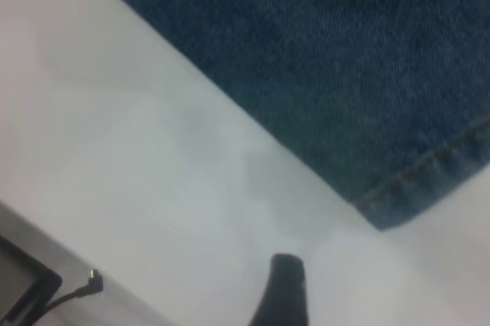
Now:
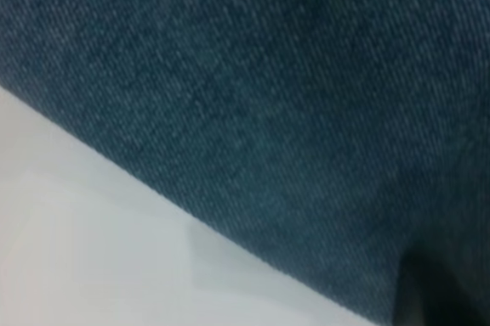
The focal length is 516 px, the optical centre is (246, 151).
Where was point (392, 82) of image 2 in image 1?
[365, 40]
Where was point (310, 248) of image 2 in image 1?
[312, 142]
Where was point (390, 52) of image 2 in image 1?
[364, 22]
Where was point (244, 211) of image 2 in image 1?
[275, 117]
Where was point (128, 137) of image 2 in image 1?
[210, 66]
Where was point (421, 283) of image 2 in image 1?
on the gripper
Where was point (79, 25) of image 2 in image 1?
out of view
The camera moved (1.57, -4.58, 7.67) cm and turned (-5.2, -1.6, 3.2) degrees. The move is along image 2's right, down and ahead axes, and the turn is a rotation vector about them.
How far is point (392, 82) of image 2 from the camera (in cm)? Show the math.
Same point in image 1: (365, 40)
Lens distortion: small
With the camera's turn undone = (365, 40) rotated by (5.2, 1.6, -3.2) degrees = (376, -18)
Parallax in y = -18 − 82 = -100 px
Pixels from centre = -18 − 151 = -169 px
Depth = (focal length × move down − pixels from centre × move ahead) / parallax = (516 × (-4.58) − (-169) × 7.67) / (-100) = (-2363.28 − (-1296.23)) / (-100) = -1067.05 / (-100) = 10.7 cm
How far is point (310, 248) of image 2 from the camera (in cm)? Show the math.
Same point in image 1: (312, 142)
Lens distortion: small
With the camera's turn undone = (312, 142) rotated by (5.2, 1.6, -3.2) degrees = (325, 91)
Parallax in y = 91 − 248 = -157 px
Pixels from centre = 91 − 151 = -60 px
Depth = (focal length × move down − pixels from centre × move ahead) / parallax = (516 × (-4.58) − (-60) × 7.67) / (-157) = (-2363.28 − (-460.2)) / (-157) = -1903.08 / (-157) = 12.1 cm
